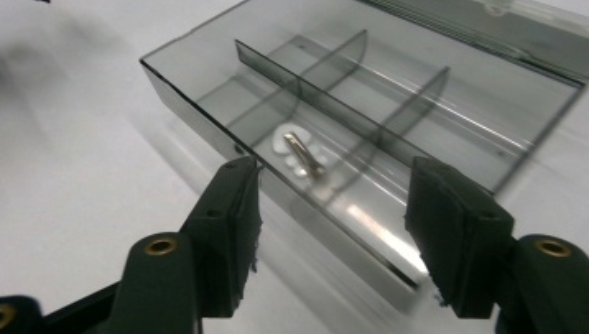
The metal clip at <303, 155> further away than point <341, 25>? Yes or no?
No
Determine the distance from the metal clip at <303, 155> to point <400, 73>.
Around 8.6 cm, point to point.
Could you check if point <445, 115> is closer to the camera than 8 cm? Yes or no?
No
depth of point <60, 224>
Maybe 19.3 cm.
depth of point <323, 280> relative to point <28, 308>, how much more
Depth difference is 9.9 cm.
